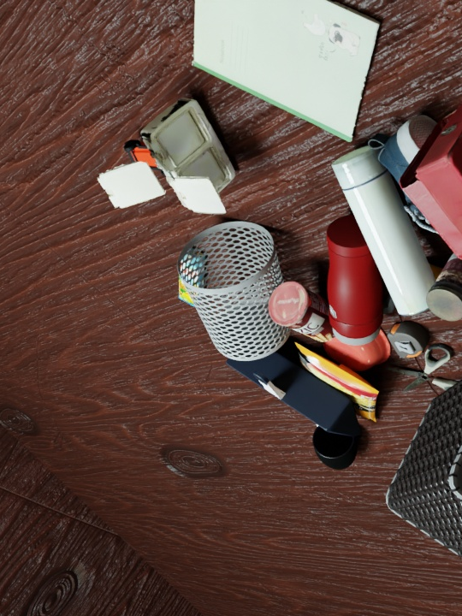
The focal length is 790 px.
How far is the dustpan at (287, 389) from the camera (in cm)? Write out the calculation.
Edges: (252, 360), (361, 434)
True size across the view ≈ 23.3 cm
Apparent size = sqrt((361 - 252)^2 + (434 - 360)^2) = 132 px
Depth = focal length * true size / apparent size = 790 * 23.3 / 132 = 139.4 cm
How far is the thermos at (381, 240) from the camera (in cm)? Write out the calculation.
Edges: (352, 150), (424, 312)
True size across the view ≈ 23.6 cm
Apparent size = sqrt((424 - 352)^2 + (312 - 150)^2) = 177 px
Depth = focal length * true size / apparent size = 790 * 23.6 / 177 = 105.3 cm
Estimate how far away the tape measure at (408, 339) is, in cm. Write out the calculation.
Edges: (387, 337), (430, 337)
True size across the view ≈ 6.8 cm
Apparent size = 430 - 387 = 43 px
Depth = focal length * true size / apparent size = 790 * 6.8 / 43 = 124.9 cm
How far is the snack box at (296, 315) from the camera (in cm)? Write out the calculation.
Edges: (267, 305), (332, 334)
True size across the view ≈ 11.4 cm
Apparent size = sqrt((332 - 267)^2 + (334 - 305)^2) = 71 px
Depth = focal length * true size / apparent size = 790 * 11.4 / 71 = 126.8 cm
